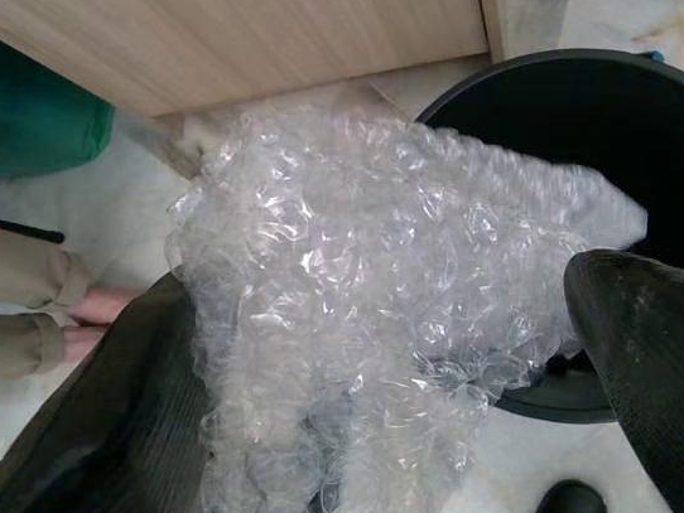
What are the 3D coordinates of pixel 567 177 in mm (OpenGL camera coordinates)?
(57, 20, -127)

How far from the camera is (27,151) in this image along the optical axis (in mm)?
915

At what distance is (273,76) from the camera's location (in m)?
0.689

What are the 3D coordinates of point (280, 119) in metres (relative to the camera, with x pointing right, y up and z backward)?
(-0.012, 0.026, -0.096)

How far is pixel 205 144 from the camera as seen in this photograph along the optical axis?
0.876 m

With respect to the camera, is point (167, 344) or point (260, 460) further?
point (260, 460)

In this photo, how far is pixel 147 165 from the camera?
0.917 m

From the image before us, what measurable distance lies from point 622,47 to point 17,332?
933 millimetres

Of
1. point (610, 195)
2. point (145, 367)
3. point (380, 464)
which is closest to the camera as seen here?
point (145, 367)

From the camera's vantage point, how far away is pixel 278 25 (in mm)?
574

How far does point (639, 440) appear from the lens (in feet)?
0.259

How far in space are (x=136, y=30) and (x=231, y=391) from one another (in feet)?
2.055

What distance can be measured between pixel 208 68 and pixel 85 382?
678 mm

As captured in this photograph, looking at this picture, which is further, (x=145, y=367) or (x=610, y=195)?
(x=610, y=195)

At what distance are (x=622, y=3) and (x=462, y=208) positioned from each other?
727mm

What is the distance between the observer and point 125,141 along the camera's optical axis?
945 millimetres

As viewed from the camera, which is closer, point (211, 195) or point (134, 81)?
point (211, 195)

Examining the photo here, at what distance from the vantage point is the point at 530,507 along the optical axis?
1.957 ft

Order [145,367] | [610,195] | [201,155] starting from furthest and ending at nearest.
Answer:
1. [201,155]
2. [610,195]
3. [145,367]

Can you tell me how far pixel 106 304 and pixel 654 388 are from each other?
33.55 inches

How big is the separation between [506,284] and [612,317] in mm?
31

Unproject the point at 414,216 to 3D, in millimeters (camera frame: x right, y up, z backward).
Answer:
(15, 8, -102)

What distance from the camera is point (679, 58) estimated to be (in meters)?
0.625
